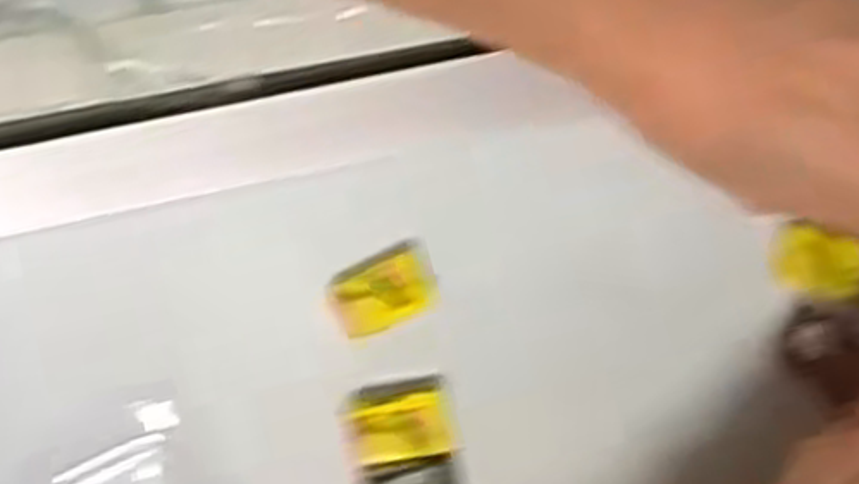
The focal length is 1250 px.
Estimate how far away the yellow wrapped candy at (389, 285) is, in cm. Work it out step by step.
Opposite edges: (333, 316), (431, 267)
Actual span ≈ 3.1 cm
Apparent span = √((431 - 333)² + (316 - 267)²) = 110 px
Distance = focal length × actual span / apparent span = 1250 × 3.1 / 110 = 35.2 cm
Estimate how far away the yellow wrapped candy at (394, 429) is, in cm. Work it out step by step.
Opposite edges: (346, 431), (453, 416)
Actual span ≈ 3.0 cm
Apparent span = √((453 - 346)² + (431 - 416)²) = 108 px
Distance = focal length × actual span / apparent span = 1250 × 3.0 / 108 = 34.7 cm
